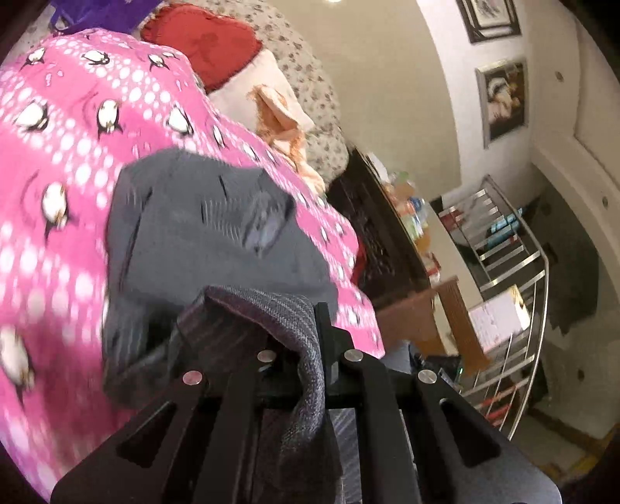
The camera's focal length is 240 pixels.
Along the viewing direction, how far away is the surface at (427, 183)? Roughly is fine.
75 inches.
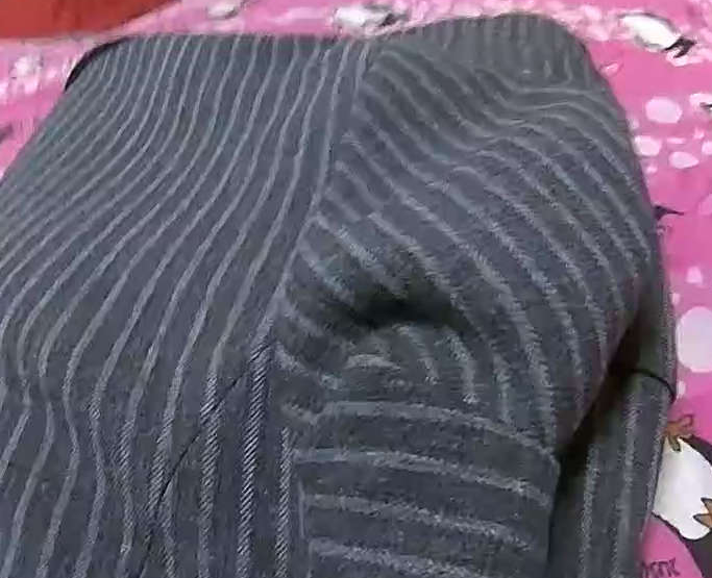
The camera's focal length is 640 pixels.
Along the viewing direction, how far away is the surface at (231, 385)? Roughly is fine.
5 inches.
